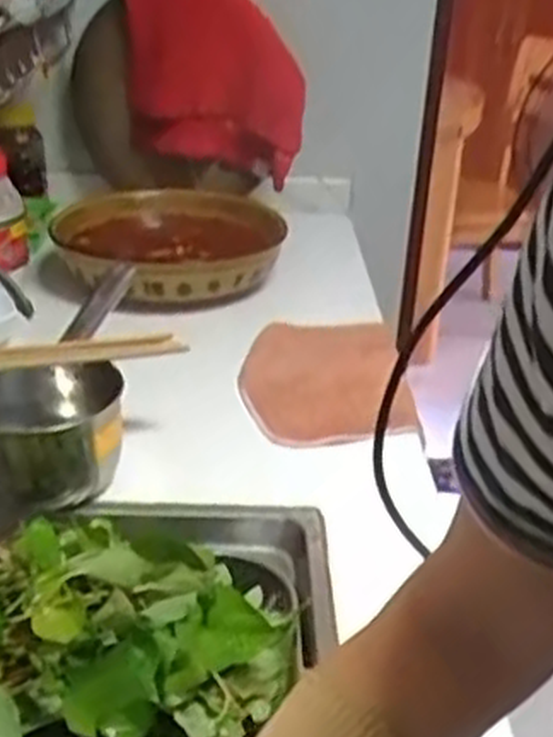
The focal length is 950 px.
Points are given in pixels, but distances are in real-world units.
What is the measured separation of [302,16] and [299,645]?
1027 mm

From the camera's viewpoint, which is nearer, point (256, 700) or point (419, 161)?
point (256, 700)

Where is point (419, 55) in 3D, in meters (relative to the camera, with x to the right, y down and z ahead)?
(0.221, -0.486, 1.516)

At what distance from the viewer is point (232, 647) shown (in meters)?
0.68

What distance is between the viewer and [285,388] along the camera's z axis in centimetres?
103.0

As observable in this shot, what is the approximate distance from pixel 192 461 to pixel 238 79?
1.897ft

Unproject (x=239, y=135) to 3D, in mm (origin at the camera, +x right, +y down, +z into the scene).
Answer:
(-54, -335, 1388)

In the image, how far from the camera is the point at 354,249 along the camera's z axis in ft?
5.17

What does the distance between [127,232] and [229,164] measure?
189mm

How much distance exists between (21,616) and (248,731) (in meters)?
0.18

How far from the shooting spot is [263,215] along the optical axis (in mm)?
1419

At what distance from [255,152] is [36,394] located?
0.64 metres

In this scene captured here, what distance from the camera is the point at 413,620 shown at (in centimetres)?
45.5

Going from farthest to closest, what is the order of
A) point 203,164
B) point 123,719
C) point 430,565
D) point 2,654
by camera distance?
point 203,164 → point 2,654 → point 123,719 → point 430,565

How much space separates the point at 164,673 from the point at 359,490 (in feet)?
3.56

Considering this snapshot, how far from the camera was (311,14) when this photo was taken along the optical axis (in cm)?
142.5

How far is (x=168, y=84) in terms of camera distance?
1.33 metres

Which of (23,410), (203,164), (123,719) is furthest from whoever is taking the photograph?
(203,164)

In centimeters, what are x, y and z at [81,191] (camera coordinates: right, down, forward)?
(-33.4, -30.1, 162.5)

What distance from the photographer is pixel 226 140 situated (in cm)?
138.1

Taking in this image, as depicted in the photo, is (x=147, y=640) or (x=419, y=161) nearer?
(x=147, y=640)

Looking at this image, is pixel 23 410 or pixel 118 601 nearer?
pixel 118 601

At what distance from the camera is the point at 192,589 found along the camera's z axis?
71.1 cm
